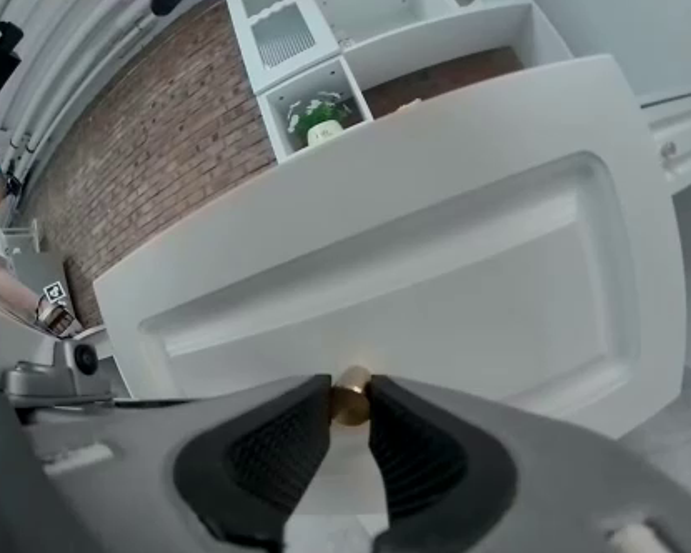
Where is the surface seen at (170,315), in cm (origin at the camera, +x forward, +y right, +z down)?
(14.3, -11.2, 2.7)

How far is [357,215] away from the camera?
112mm

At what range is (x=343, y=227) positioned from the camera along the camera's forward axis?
0.376 ft

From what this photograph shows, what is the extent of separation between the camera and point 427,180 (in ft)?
0.340

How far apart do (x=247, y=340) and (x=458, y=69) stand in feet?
3.997

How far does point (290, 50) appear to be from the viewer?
1.948 ft

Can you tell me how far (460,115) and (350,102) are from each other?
0.910 meters

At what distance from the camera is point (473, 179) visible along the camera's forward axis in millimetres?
99

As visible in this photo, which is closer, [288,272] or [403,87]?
[288,272]

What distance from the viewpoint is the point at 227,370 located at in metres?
0.144

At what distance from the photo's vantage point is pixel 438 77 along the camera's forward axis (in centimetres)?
80.3

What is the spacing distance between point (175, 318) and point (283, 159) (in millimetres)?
638

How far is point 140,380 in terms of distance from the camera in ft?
0.496

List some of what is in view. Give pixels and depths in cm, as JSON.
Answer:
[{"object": "small brass knob", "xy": [350, 395], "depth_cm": 10.6}]

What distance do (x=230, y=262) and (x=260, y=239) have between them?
0.023 meters

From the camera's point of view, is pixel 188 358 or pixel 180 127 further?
pixel 180 127

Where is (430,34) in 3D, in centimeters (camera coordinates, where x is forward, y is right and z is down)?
(56.6, 27.4, -77.2)

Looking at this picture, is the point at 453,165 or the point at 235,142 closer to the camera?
the point at 453,165
